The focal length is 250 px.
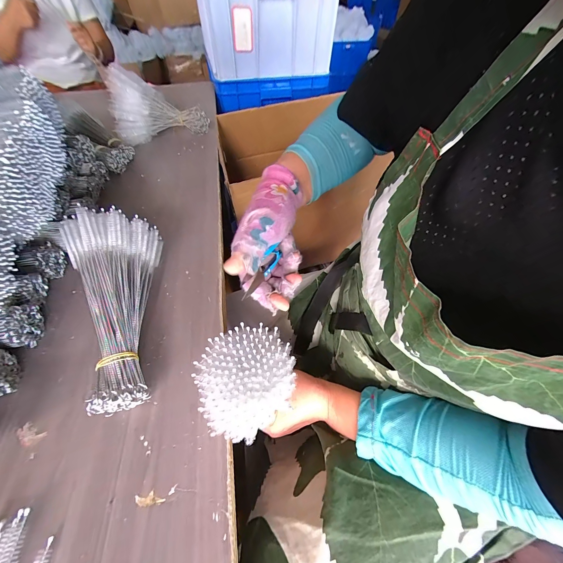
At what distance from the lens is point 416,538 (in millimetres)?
224

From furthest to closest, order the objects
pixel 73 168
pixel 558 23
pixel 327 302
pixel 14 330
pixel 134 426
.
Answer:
pixel 73 168
pixel 327 302
pixel 14 330
pixel 134 426
pixel 558 23

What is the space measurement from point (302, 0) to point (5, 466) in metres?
1.06

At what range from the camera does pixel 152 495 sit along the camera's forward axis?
218mm

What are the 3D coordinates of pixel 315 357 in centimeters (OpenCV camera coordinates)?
(5.5, 12.5, 41.8)

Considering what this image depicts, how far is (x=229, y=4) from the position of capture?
62.6 centimetres

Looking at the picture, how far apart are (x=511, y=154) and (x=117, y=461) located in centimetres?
38.5

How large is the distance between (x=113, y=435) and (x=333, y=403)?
0.23 meters

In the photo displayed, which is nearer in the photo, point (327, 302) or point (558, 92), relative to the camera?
point (558, 92)

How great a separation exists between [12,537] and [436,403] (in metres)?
0.38

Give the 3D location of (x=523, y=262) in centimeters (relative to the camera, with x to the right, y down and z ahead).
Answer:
(15.1, -1.2, 15.7)

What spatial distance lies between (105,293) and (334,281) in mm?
313

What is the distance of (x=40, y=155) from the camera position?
33.9 centimetres

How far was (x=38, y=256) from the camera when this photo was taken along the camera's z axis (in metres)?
0.34

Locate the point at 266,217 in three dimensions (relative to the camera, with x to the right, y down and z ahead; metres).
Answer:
(-0.014, -0.058, 0.231)

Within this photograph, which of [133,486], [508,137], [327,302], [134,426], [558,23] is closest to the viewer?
[558,23]

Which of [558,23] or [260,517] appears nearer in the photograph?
[558,23]

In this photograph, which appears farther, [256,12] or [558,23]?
[256,12]

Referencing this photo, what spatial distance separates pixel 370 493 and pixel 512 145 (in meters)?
0.30

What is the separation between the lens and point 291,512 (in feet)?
0.79

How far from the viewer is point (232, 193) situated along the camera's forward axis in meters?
0.57

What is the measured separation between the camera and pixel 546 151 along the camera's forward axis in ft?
0.45

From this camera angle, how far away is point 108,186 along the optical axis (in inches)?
20.96
